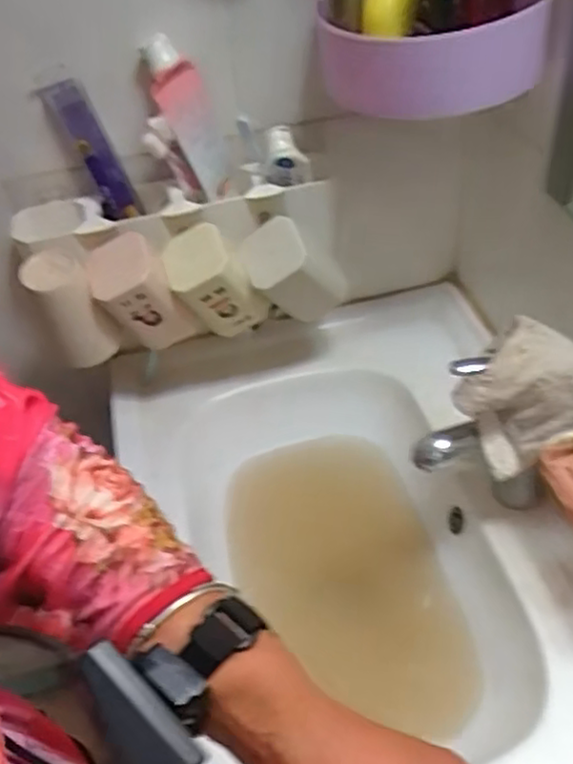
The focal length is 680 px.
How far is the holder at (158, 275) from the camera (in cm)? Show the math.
Endpoints: (17, 279), (333, 224)
Actual size ~ 33.9 cm
Apparent size = sqrt((333 - 17)**2 + (279 - 224)**2) = 321 px
Distance from the camera = focal length * actual size / apparent size = 680 * 33.9 / 321 = 71.8 cm
